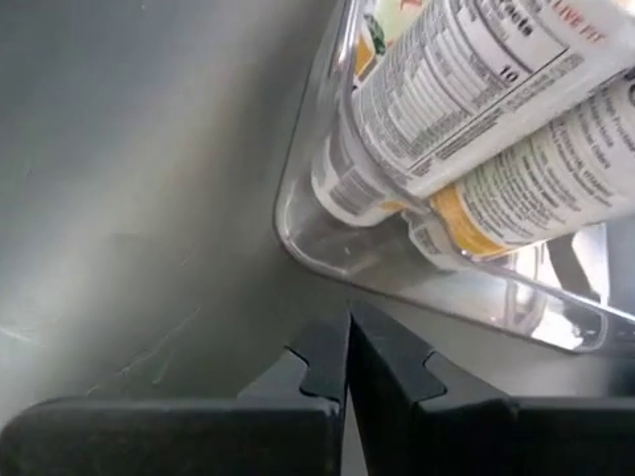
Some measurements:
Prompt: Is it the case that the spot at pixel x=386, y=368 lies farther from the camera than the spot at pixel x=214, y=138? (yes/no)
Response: No.

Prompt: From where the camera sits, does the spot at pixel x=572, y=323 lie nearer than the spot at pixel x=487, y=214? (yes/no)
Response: No.

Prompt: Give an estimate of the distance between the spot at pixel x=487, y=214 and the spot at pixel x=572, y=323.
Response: 15.2 centimetres.

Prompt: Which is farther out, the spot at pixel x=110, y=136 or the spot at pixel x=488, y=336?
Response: The spot at pixel x=488, y=336.

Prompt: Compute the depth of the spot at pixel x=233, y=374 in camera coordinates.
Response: 19.1 centimetres.

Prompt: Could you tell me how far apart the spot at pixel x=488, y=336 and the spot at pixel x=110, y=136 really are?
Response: 22.9 centimetres.

